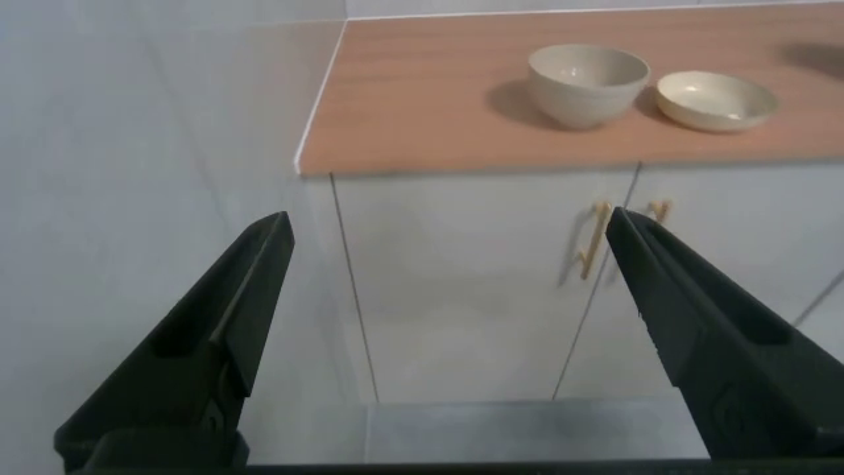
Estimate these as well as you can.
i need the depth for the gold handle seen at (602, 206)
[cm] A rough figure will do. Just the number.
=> 56
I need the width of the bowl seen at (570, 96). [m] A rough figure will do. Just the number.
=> 0.13
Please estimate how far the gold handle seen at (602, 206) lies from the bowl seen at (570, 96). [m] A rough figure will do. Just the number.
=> 0.16
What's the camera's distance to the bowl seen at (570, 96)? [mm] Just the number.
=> 478
